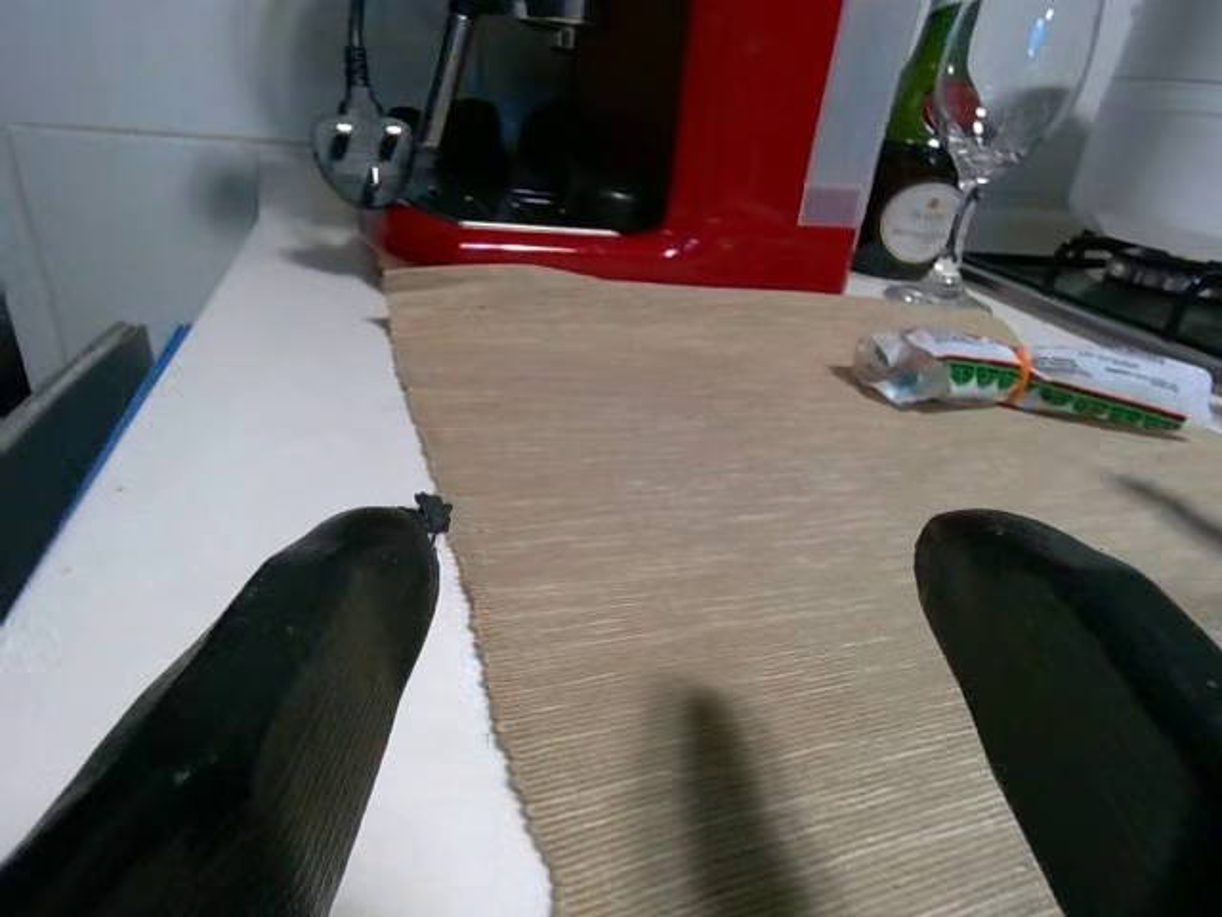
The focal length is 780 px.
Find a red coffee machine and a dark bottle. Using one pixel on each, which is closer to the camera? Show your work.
Red coffee machine: pixel (669, 167), depth ≈ 37.3 cm
Dark bottle: pixel (913, 199), depth ≈ 51.7 cm
Comparison: 37.3 < 51.7
Closer: red coffee machine
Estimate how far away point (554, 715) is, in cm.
14.7
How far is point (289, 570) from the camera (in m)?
0.076
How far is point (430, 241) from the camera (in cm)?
35.8
